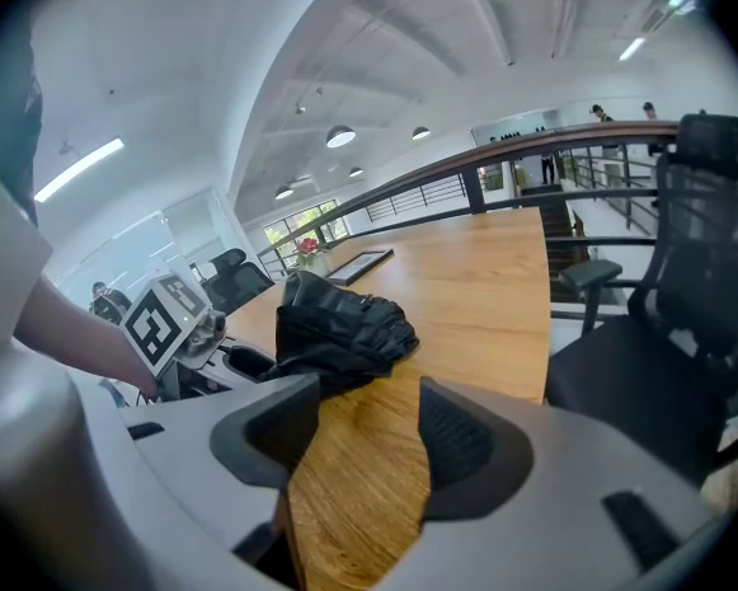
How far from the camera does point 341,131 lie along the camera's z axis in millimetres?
2422

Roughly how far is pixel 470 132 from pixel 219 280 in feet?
21.534

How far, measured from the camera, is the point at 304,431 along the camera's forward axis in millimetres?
78

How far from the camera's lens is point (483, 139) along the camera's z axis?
4.179 metres

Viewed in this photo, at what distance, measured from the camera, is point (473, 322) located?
0.738 feet

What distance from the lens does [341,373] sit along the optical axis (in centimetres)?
18.2

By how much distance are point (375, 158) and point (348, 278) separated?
6.726m

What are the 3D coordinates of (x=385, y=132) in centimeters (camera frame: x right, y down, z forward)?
(51.5, -500.9, 476.1)

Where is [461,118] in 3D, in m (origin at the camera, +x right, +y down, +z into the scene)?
(2.592, -4.863, 3.772)

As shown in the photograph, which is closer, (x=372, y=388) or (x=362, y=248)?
(x=372, y=388)

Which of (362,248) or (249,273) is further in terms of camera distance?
(249,273)

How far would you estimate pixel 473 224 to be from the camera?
1.790ft

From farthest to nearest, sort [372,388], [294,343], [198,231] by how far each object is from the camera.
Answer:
1. [198,231]
2. [372,388]
3. [294,343]

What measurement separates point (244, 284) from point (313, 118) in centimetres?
424.2

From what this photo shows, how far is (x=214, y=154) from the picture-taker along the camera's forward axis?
2.147 metres

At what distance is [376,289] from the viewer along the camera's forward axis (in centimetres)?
41.5

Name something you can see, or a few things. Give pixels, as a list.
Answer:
- white arched ceiling (379, 40)

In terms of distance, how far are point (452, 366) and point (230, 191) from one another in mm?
3673
